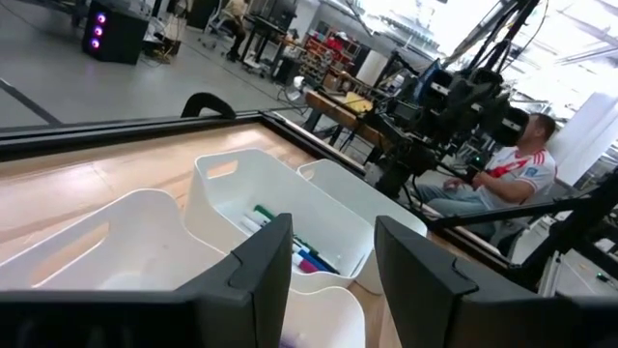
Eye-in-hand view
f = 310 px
the surface at (295,195) distance from lens: 42cm
3D dist the surface at (49,44) to the surface at (389,17): 363cm
depth at the surface at (389,17): 397cm
the surface at (579,225) vs the surface at (68,100) nearer camera: the surface at (579,225)
the surface at (295,195) to the surface at (68,100) straight line: 239cm
depth diff the surface at (232,40) - the surface at (94,104): 211cm
distance from camera to the surface at (49,44): 271cm
